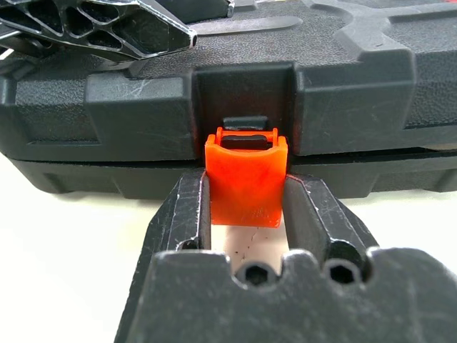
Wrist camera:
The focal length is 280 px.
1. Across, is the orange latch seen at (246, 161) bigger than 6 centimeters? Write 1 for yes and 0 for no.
0
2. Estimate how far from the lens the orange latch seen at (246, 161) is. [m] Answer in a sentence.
Relative to the camera, the orange latch seen at (246, 161) sits at a depth of 0.092 meters.
